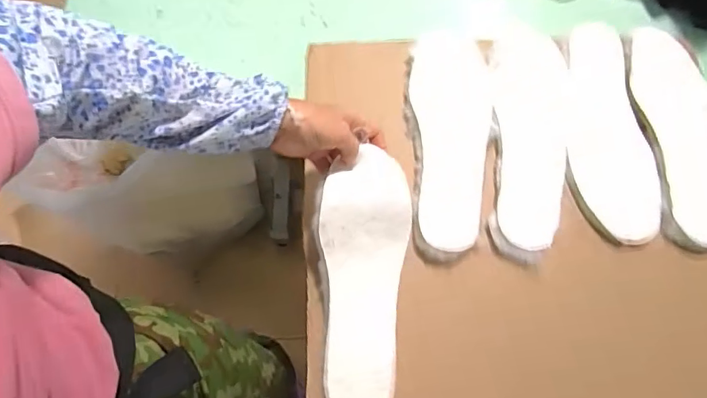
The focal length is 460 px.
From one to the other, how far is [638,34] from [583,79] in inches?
4.06

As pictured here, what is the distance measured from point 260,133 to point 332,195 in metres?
0.098

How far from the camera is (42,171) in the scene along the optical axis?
1093 millimetres

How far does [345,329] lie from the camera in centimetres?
46.5

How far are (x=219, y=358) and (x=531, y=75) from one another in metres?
0.477

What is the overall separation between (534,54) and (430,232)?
0.873ft

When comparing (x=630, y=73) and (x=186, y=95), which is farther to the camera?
(x=630, y=73)

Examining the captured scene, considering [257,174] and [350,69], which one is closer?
[350,69]

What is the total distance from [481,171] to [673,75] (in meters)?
0.275

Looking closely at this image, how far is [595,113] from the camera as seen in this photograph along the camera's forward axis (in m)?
0.544

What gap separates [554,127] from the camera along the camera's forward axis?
53.5 cm

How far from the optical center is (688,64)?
0.577 metres

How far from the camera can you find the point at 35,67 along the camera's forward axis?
272 mm

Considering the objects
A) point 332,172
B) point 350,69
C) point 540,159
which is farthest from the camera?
point 350,69

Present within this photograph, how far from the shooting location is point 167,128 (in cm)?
37.1

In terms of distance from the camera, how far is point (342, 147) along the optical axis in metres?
0.435

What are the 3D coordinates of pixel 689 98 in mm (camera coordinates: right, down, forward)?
(405, -121, 555)

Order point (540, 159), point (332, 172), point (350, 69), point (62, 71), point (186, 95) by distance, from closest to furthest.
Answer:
point (62, 71) < point (186, 95) < point (332, 172) < point (540, 159) < point (350, 69)

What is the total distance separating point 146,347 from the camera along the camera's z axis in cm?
37.0

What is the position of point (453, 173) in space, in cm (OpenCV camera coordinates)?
(11.5, -2.9, 52.7)

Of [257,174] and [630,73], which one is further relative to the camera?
[257,174]

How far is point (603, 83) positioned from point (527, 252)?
24.0cm

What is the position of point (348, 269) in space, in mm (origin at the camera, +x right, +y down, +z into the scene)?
(-5, 72, 471)
